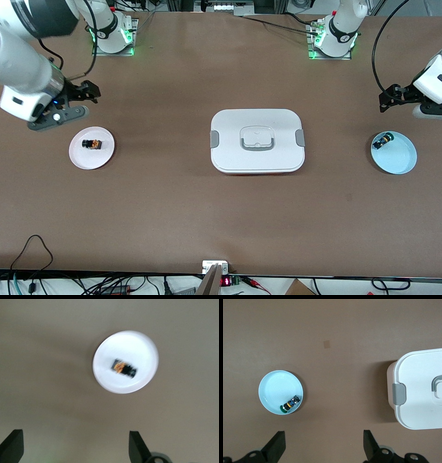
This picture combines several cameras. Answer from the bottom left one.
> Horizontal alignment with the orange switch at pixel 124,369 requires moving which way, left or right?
right
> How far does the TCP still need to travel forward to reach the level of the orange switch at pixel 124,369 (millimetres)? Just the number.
369
